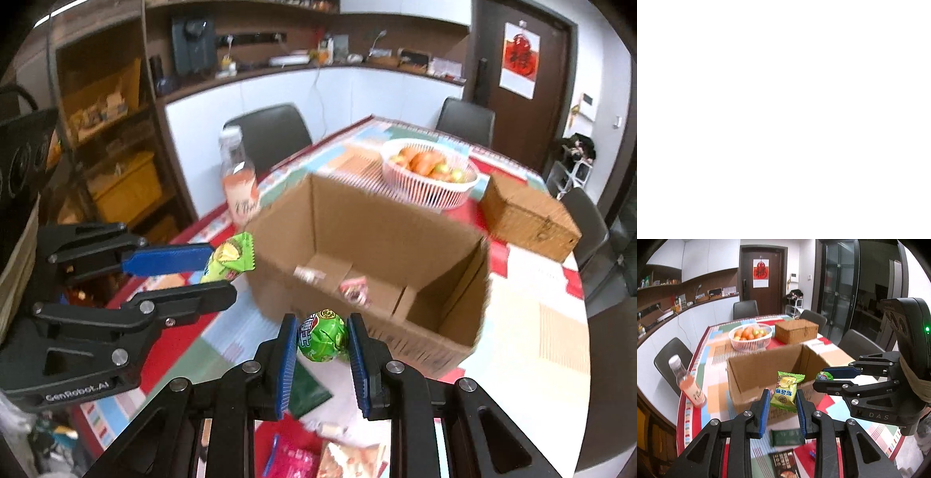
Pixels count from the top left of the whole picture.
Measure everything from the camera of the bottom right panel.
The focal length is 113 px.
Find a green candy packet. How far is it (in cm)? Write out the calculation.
Pixel: (786, 390)
Edges: (783, 409), (790, 373)
Size in pixels = sqrt((790 - 783)^2 + (409 - 373)^2) = 37 px
True size: about 4.3 cm
Depth = focal length * true size / size in pixels = 113 * 4.3 / 37 = 13.1 cm
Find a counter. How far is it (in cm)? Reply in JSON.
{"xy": [718, 401], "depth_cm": 33.5}
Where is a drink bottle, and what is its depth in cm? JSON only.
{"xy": [687, 382], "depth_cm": 24.1}
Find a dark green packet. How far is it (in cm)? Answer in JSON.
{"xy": [787, 436], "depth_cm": 25.5}
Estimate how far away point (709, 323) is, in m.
1.568
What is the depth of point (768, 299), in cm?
221.0
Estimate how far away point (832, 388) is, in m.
0.128
